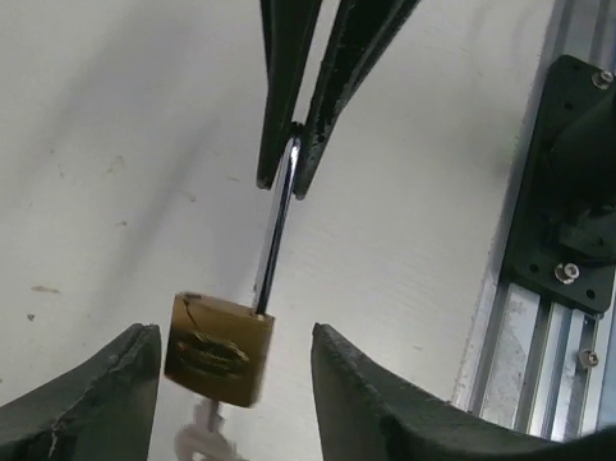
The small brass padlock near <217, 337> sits 1 cm from the gripper's fingertips.
